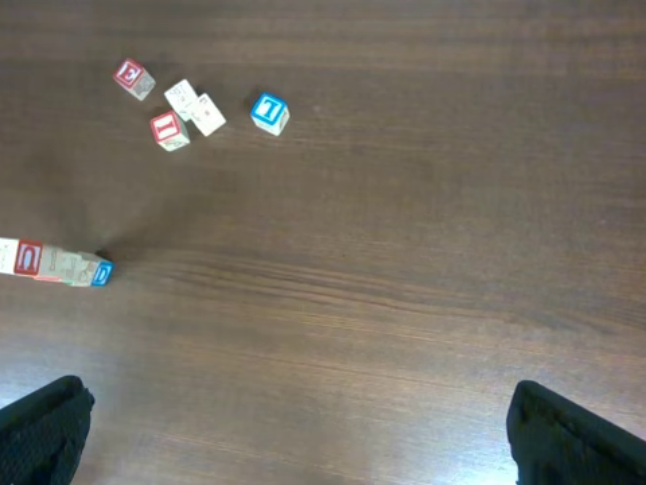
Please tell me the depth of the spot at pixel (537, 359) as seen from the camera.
about 0.459 m
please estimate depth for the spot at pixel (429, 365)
about 0.464 m
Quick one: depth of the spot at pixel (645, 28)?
about 0.501 m
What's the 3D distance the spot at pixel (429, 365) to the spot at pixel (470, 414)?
about 0.061 m
